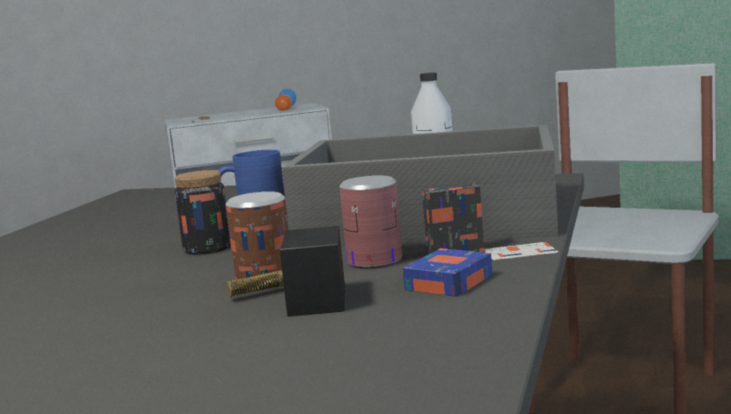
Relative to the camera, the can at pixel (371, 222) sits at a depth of one hundred twelve centimetres.
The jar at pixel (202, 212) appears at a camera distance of one hundred twenty-seven centimetres.
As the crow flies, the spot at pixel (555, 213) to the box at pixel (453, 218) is fifteen centimetres.
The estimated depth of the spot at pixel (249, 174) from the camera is one hundred forty-two centimetres.
